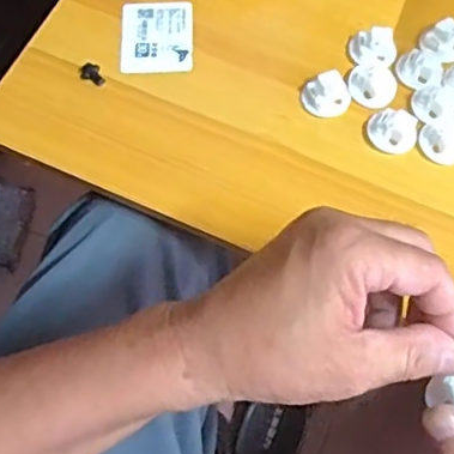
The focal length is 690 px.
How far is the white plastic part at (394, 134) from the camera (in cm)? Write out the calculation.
Edge pixels: (364, 131), (417, 131)
True span ≈ 3.6 cm
Span in the image = 417 - 364 = 53 px
Distance = focal length × true span / span in the image = 690 × 3.6 / 53 = 46.9 cm
